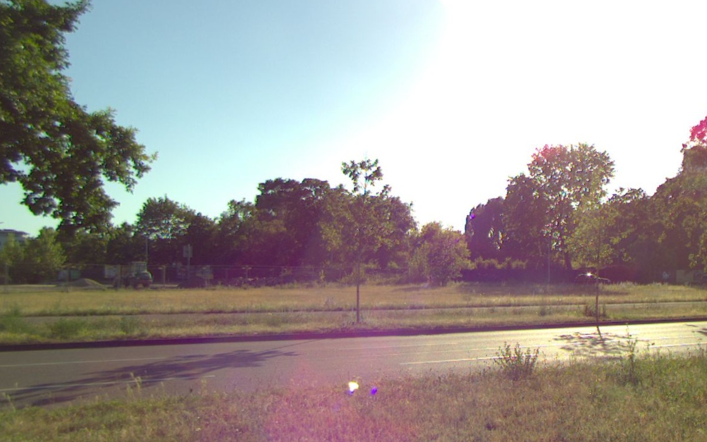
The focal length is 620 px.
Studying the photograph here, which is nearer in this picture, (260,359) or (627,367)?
(627,367)

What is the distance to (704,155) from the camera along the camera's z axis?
25.7 metres

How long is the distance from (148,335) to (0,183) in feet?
19.6

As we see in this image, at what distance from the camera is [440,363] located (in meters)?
10.4

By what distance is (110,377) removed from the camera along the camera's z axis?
974 centimetres

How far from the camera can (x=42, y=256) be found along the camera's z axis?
83.6 meters

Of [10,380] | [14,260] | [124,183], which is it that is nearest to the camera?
[10,380]

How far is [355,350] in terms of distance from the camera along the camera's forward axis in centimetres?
1274

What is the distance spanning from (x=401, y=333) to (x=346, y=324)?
1.56 m

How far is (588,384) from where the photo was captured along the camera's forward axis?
5939 millimetres

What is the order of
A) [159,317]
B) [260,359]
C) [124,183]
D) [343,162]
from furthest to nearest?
1. [159,317]
2. [343,162]
3. [124,183]
4. [260,359]

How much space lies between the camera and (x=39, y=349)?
1402 centimetres

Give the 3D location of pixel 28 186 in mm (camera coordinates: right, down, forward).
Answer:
(-7955, -765, 16819)

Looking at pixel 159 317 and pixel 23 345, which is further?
pixel 159 317

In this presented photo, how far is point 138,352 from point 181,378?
4.05 m

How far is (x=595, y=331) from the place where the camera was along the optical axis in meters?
16.0

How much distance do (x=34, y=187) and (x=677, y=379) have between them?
16101 millimetres

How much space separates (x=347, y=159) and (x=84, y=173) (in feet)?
22.4

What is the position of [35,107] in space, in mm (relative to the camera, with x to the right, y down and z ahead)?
(-6781, -2324, 14800)

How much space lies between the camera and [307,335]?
53.8 ft

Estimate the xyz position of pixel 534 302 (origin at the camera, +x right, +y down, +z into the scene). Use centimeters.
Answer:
(846, 365, 2809)

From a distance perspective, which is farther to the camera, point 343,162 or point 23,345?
point 343,162

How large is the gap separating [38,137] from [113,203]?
8.71 ft
